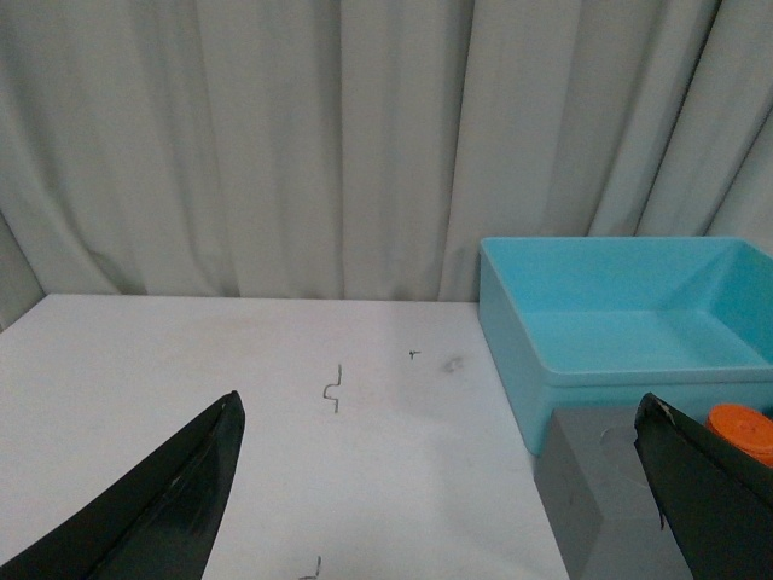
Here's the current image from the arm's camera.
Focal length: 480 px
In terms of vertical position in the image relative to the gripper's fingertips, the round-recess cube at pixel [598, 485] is further down.
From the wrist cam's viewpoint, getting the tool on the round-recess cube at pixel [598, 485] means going down.
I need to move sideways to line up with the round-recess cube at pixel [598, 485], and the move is 120 millimeters right.
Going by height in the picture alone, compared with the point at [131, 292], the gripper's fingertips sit lower.
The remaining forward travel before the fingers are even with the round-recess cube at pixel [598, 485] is 117 millimeters.
